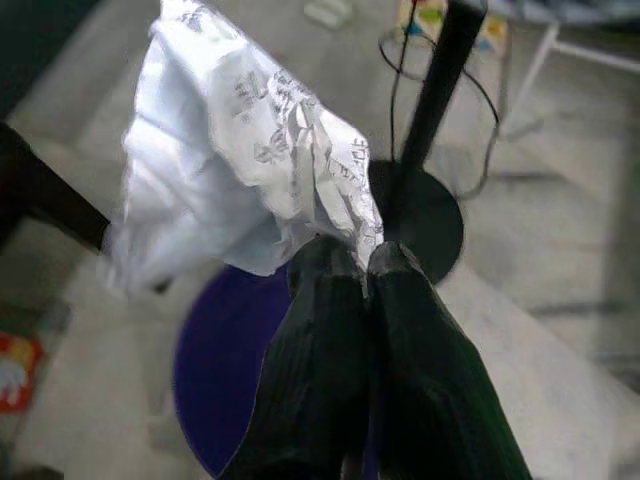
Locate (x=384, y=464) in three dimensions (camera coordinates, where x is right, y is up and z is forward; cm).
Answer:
(1.1, -3.7, 6.6)

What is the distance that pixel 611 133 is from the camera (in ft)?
2.924

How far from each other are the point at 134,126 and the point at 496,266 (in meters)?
0.816

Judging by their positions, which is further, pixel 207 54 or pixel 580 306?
pixel 580 306

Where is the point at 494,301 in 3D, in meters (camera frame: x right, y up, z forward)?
(0.336, -0.124, 0.782)

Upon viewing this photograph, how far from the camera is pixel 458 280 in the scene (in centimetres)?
79.0

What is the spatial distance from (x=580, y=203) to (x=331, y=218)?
92.7cm

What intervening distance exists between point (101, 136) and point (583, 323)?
104.8 centimetres

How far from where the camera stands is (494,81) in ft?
3.053

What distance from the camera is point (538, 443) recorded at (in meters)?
0.675

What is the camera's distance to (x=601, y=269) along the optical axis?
2.697 ft

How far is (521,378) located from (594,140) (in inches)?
21.53

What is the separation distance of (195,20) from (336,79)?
87.5 centimetres

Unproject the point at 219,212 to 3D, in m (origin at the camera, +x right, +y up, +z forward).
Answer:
(-0.026, 0.006, 0.105)

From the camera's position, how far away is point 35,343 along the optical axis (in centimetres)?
71.2

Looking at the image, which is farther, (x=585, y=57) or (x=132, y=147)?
(x=585, y=57)

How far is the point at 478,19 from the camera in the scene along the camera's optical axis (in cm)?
39.9

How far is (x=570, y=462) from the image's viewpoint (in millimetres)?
667

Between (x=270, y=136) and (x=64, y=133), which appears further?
(x=64, y=133)

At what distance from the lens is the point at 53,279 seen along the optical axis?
810 millimetres

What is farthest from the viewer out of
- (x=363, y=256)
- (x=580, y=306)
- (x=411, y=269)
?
(x=580, y=306)

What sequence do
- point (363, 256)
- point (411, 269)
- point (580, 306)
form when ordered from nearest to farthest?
point (411, 269), point (363, 256), point (580, 306)

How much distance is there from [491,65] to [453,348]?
3.436 feet
